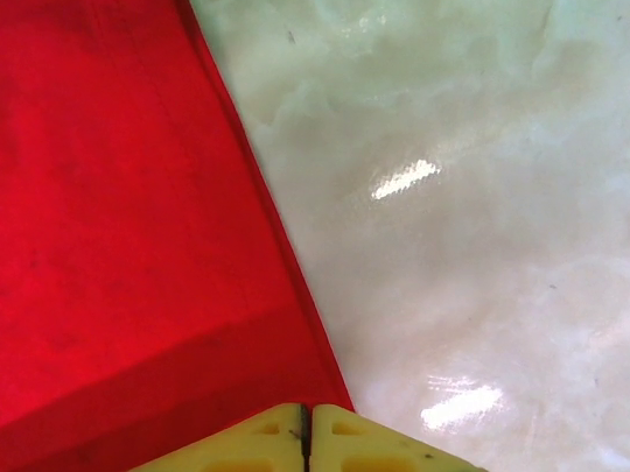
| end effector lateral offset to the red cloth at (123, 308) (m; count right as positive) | -0.052 |
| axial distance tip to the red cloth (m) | 0.040 |
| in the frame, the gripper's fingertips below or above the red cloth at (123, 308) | below |
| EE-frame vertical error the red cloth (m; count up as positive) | +0.003 |
